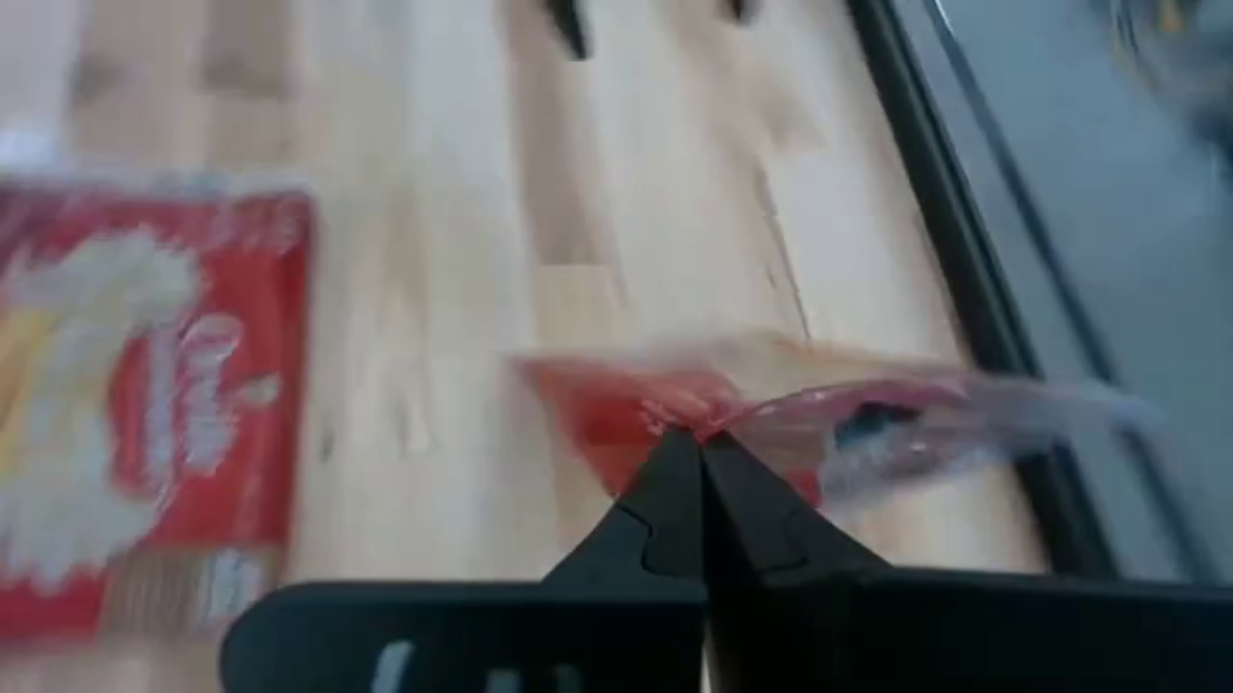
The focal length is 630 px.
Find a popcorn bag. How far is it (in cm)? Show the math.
Pixel: (157, 278)
Endpoints: (157, 185), (157, 634)
Span in pixels = 634 - 185 = 449 px
True span ≈ 16.2 cm
Depth = focal length · true span / span in pixels = 630 · 16.2 / 449 = 22.7 cm
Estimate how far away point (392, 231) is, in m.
0.261
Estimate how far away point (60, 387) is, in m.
0.207
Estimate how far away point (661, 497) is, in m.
0.078
